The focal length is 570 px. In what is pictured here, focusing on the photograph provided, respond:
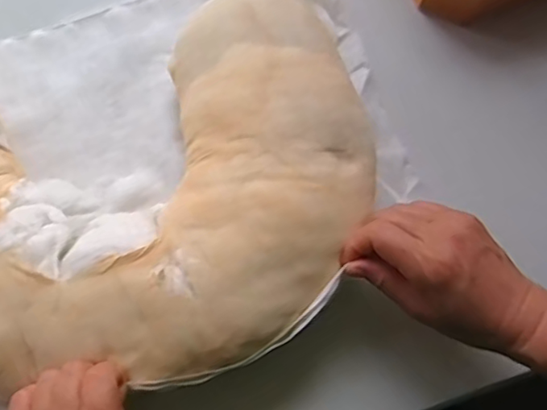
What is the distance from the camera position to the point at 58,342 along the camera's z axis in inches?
14.35

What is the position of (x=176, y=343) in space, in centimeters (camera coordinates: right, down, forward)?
(-6.5, 9.3, 37.2)

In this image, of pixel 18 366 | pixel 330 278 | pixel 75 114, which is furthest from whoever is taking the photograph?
pixel 75 114

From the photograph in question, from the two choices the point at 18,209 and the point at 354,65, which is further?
the point at 354,65

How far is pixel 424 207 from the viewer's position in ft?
1.388

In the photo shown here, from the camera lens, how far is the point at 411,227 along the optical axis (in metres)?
0.398

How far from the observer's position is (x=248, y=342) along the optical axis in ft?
1.265

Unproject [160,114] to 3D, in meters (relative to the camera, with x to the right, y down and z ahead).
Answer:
(-0.100, -0.080, 0.497)

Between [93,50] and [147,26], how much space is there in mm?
54

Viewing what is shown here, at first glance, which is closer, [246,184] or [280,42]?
[246,184]

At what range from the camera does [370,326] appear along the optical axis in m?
0.481

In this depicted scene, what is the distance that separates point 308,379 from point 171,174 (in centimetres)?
21.0

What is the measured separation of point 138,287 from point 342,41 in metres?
0.306

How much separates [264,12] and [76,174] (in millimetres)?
206

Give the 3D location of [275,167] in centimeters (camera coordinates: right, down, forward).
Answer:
(0.1, -2.7, 41.5)

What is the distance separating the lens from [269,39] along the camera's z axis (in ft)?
1.460

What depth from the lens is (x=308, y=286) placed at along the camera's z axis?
405 mm

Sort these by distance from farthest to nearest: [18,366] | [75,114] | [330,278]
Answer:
1. [75,114]
2. [330,278]
3. [18,366]

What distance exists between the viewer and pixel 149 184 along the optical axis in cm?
48.1

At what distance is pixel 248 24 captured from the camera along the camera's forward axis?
45.1cm

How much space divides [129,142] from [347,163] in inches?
7.54

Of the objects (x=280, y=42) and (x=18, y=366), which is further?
(x=280, y=42)

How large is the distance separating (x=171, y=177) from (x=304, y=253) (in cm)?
14.6
